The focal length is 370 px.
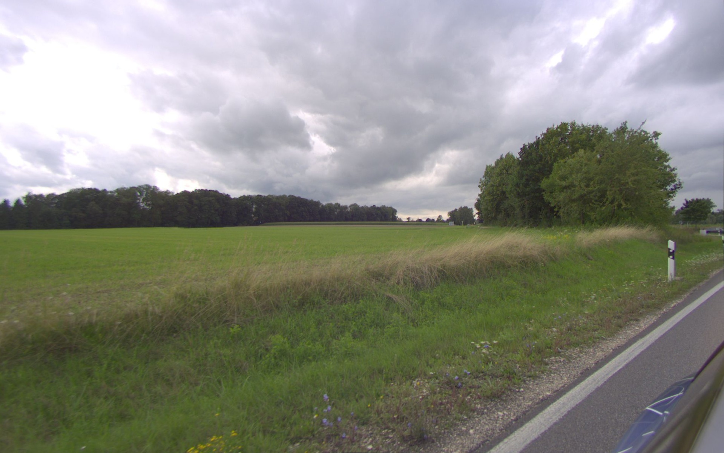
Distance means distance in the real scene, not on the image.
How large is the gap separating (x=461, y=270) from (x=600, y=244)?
9412 mm

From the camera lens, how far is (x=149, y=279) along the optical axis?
8.33m

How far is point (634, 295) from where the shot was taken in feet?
26.6

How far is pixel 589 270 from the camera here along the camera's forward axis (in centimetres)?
1169

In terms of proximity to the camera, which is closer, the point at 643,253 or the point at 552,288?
the point at 552,288

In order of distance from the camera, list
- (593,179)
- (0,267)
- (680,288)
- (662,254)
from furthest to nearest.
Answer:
(593,179) → (662,254) → (0,267) → (680,288)

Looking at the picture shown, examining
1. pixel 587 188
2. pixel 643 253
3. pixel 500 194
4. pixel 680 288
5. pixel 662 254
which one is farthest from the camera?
pixel 500 194

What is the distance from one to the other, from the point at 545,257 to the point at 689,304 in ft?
14.4

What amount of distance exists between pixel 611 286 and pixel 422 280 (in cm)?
510

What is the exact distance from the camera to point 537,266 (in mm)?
10623

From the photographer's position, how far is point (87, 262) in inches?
503

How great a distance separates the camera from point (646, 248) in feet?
57.3

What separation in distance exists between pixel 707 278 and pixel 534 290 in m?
5.46

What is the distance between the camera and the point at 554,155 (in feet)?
127

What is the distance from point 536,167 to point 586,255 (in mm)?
28368

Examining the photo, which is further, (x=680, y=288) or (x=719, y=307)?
(x=680, y=288)

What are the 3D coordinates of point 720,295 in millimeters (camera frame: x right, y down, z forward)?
(7488, 1453, 7723)

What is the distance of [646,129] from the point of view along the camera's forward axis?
30066 millimetres

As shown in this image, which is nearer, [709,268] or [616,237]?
[709,268]

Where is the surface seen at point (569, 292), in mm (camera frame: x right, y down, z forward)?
(4851, 1543, 8551)

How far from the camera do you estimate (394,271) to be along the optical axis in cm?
766

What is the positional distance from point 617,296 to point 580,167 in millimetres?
28060

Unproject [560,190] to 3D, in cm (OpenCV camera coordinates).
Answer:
(1702, -256, 3133)
